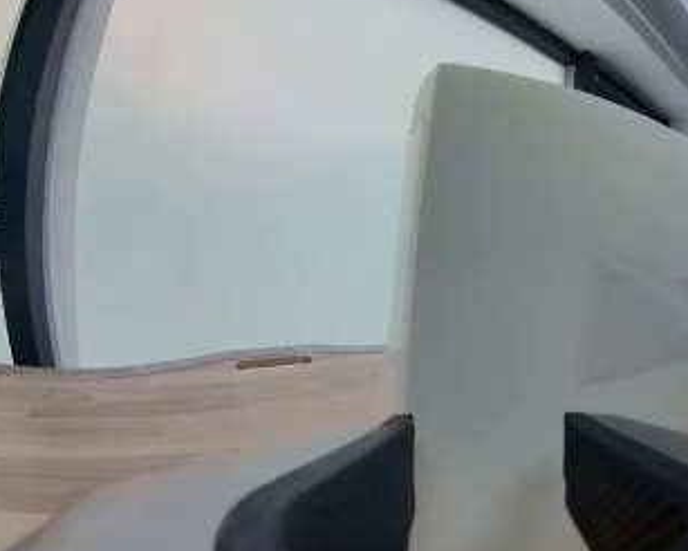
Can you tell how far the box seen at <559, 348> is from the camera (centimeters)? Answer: I'd say 10.4 centimeters.
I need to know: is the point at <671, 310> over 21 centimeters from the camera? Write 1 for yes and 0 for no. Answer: 0
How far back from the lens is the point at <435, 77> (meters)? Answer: 0.107 meters or so.
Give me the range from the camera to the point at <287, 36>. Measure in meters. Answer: About 0.828 meters from the camera.
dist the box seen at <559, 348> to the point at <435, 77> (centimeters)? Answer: Around 11.0 centimeters.
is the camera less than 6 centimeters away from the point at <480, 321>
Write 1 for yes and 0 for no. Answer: 0
